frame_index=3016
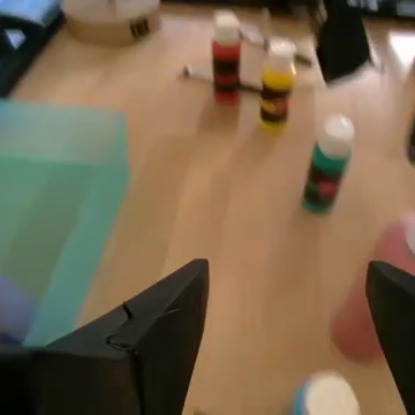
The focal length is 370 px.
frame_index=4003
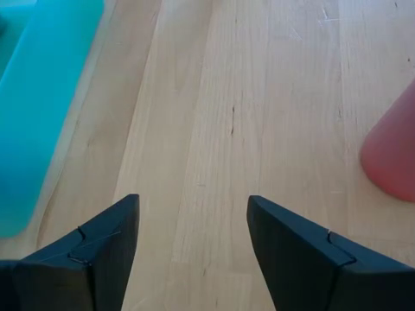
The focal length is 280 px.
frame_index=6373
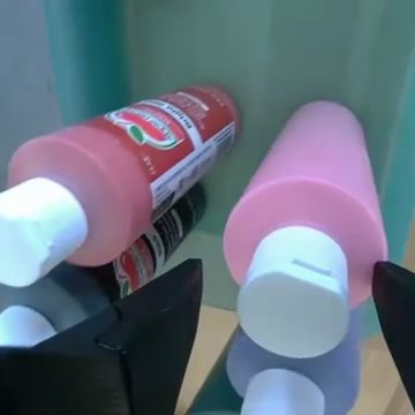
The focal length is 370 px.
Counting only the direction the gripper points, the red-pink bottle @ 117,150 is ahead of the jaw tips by 3.0 cm.
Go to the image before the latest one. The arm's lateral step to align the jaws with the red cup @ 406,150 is 9.5 cm to the right.
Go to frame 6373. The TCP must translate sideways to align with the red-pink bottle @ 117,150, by 5.7 cm to the left.
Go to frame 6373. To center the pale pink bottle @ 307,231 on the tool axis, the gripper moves 0.5 cm to the right and 1.5 cm up.
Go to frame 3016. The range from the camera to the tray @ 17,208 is 36.2 cm.
